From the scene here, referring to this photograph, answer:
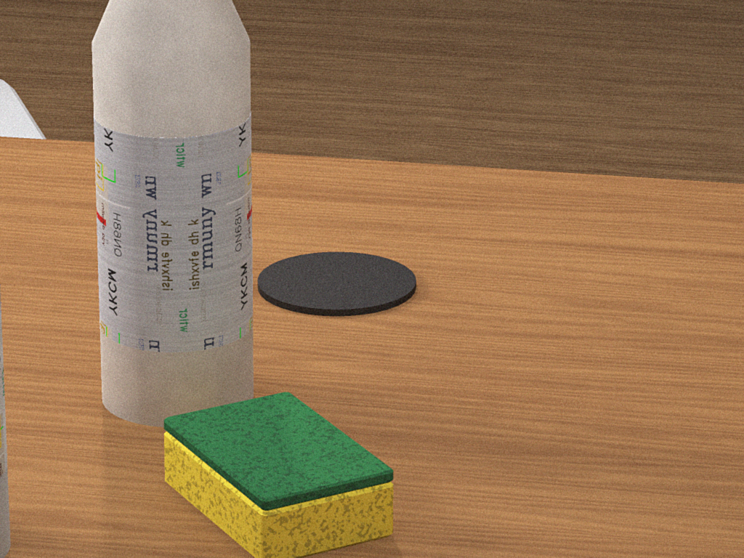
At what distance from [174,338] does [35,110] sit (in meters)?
2.72

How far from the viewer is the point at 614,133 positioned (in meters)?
4.17

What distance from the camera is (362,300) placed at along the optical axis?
5.645 ft

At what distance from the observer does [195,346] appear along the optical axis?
5.116ft

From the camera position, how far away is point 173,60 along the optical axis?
1506mm

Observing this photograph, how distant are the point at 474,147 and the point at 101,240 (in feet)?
8.41

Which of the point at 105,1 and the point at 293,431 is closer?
the point at 293,431

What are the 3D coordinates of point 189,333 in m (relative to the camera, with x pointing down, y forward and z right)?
(0.026, 1.556, -0.089)

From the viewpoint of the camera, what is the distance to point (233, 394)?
1582 millimetres

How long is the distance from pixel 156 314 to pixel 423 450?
0.476 ft

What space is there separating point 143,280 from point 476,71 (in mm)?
2888

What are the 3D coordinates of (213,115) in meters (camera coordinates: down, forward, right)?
(-0.077, 1.522, -0.075)

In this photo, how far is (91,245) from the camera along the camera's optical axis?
5.934ft

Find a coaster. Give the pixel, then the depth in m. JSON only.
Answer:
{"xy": [336, 283], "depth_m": 1.744}

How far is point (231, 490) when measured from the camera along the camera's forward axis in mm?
1445

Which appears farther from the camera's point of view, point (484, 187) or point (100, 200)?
point (484, 187)

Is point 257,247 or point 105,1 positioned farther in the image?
point 105,1

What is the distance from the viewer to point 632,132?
13.676ft
